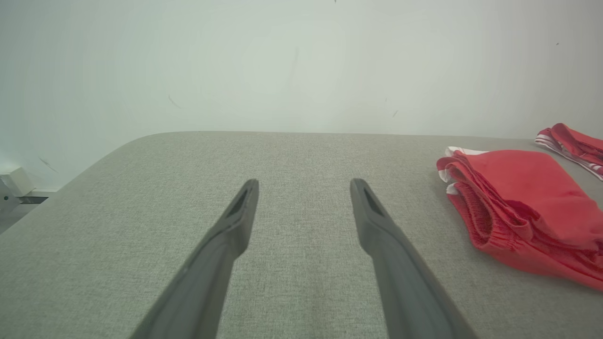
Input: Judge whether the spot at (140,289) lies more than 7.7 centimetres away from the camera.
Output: yes
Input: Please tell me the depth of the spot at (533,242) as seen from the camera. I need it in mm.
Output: The depth is 176 millimetres.
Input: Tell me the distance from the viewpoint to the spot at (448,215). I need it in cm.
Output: I'd estimate 25.1 centimetres.
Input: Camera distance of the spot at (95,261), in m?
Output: Maybe 0.202 metres.
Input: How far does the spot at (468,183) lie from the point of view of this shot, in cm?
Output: About 24.3 centimetres from the camera.
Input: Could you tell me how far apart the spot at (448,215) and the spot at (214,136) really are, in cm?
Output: I get 40.2 centimetres.
